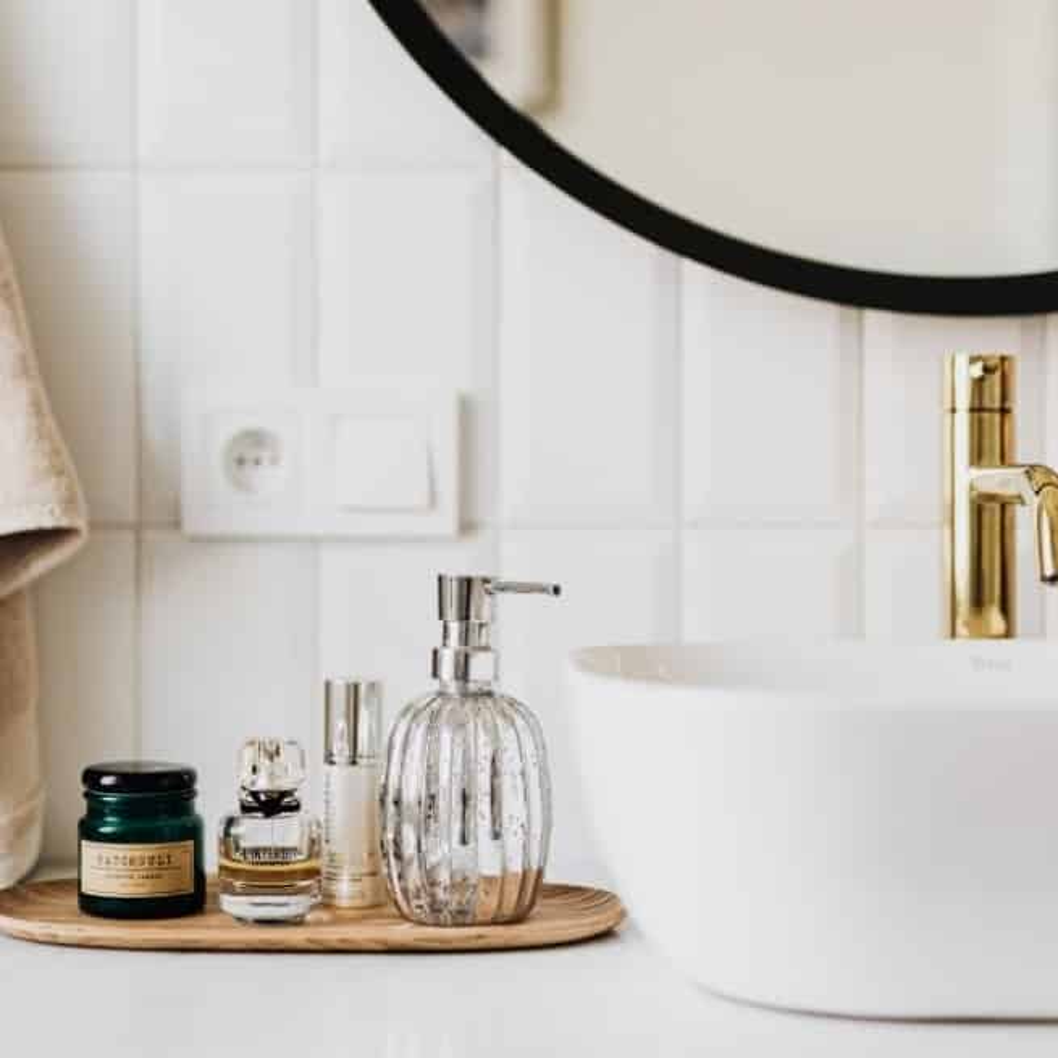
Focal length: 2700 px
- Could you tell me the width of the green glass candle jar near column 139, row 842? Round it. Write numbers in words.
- six centimetres
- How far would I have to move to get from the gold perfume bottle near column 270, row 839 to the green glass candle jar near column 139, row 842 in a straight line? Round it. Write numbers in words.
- seven centimetres
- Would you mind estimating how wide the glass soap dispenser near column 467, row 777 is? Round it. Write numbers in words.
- eight centimetres
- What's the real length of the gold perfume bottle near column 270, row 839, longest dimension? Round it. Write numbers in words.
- nine centimetres
